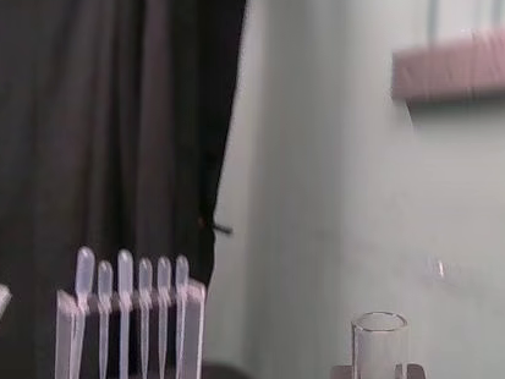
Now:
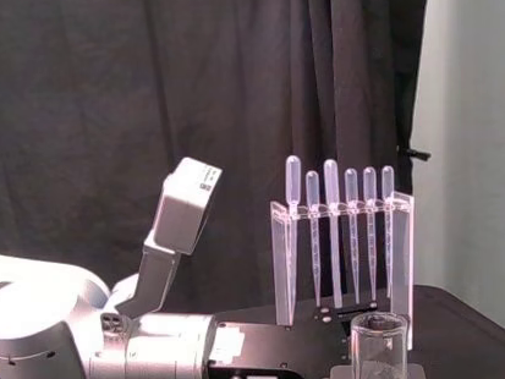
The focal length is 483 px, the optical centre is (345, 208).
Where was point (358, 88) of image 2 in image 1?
[163, 170]
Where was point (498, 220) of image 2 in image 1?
[292, 295]
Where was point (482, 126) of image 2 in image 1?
[281, 208]
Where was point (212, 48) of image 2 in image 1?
[0, 105]
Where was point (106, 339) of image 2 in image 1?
out of view
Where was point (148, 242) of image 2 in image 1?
out of view
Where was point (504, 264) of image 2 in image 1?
[296, 336]
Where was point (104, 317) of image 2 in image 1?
out of view
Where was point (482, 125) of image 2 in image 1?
[281, 207]
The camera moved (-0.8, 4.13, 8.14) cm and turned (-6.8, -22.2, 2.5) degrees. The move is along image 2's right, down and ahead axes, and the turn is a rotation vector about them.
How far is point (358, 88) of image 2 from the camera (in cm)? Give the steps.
Match in image 1: (163, 170)
Lens distortion: small
Corrected for the turn = (163, 170) rotated by (6.8, 22.2, -2.5) degrees = (354, 119)
Parallax in y = 119 − 88 = 31 px
Pixels from centre = 119 − 208 = -89 px
Depth = (focal length × move down − pixels from centre × move ahead) / parallax = (483 × 4.13 − (-89) × 8.14) / 31 = (1994.79 − (-724.46)) / 31 = 2719.25 / 31 = 87.7 cm
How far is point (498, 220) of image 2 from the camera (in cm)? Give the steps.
Match in image 1: (292, 295)
Lens distortion: small
Corrected for the turn = (292, 295) rotated by (6.8, 22.2, -2.5) degrees = (485, 236)
Parallax in y = 236 − 220 = 16 px
Pixels from centre = 236 − 208 = 28 px
Depth = (focal length × move down − pixels from centre × move ahead) / parallax = (483 × 4.13 − 28 × 8.14) / 16 = (1994.79 − 227.92) / 16 = 1766.87 / 16 = 110.4 cm
